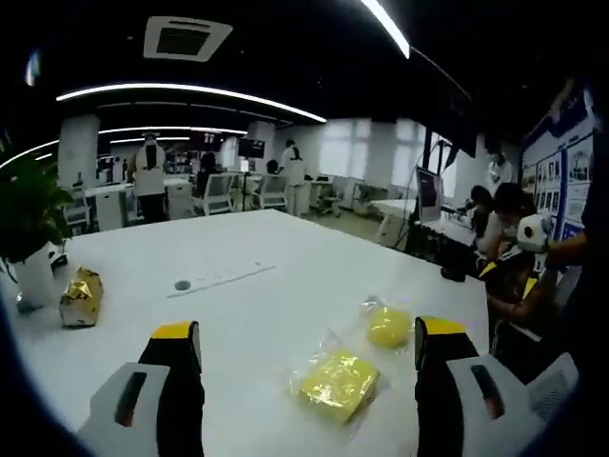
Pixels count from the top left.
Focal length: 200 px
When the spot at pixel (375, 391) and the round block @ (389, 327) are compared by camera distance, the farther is the round block @ (389, 327).
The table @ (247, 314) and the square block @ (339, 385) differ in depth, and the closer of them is the square block.
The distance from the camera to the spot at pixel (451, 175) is three hundred fifty-four centimetres.
